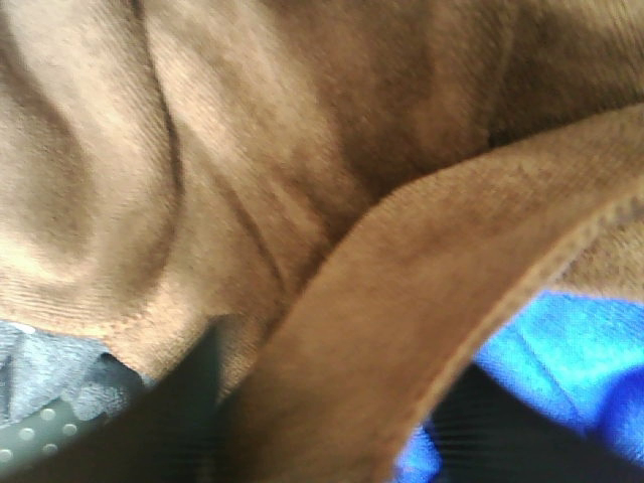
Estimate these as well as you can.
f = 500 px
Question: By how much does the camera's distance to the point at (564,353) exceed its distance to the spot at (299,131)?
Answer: 2.2 cm

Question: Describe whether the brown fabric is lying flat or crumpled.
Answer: crumpled

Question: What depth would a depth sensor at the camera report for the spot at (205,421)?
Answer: 9.3 cm

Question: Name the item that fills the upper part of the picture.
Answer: brown cloth

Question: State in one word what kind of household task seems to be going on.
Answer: laundry

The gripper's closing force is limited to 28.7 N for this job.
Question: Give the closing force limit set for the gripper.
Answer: 28.7 N

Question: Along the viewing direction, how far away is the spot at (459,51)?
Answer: 10.9 cm

